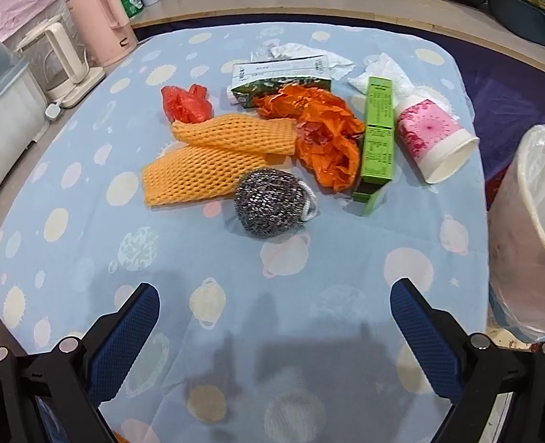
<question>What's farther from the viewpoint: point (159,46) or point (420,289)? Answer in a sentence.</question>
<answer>That's point (159,46).</answer>
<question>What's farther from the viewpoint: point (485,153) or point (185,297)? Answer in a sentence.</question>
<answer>That's point (485,153).</answer>
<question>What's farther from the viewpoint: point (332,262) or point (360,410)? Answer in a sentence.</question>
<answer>That's point (332,262).</answer>
